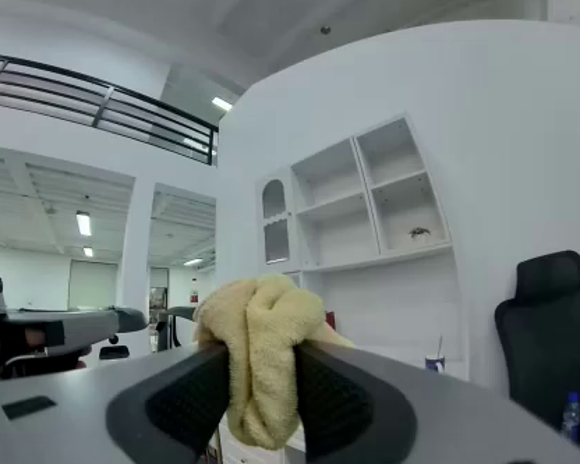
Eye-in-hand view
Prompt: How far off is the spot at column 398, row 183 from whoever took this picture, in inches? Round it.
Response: The spot at column 398, row 183 sits about 35 inches away.

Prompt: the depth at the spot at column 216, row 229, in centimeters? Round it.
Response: It's about 229 centimeters away.

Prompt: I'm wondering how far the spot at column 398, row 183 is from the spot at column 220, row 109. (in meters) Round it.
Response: I'd say 3.76 meters.

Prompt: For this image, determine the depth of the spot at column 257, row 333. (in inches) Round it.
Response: It's 4 inches away.

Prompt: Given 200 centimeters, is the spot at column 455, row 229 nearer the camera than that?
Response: Yes.

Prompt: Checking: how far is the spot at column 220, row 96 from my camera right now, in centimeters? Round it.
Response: I'd estimate 348 centimeters.

